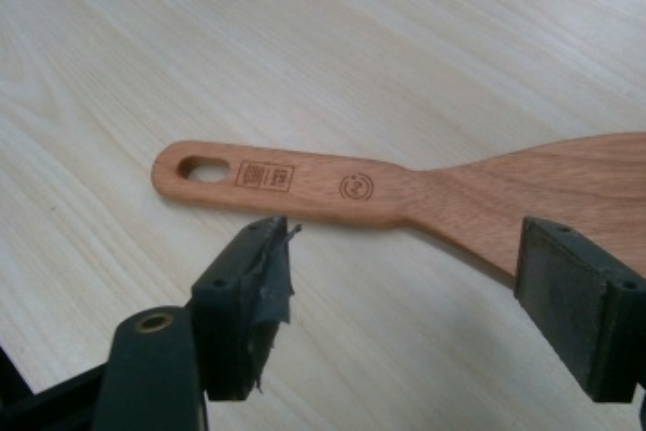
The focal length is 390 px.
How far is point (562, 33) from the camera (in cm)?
17.0
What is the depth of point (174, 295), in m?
0.134
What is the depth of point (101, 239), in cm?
14.4
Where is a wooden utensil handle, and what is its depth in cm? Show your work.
Position in the image: (300, 184)
Edges: (155, 166), (406, 197)
Span in pixels = √((406 − 155)² + (197 − 166)²) = 253 px
Actual span ≈ 9.5 cm
Depth = focal length × actual span ÷ span in pixels = 390 × 9.5 ÷ 253 = 14.6 cm
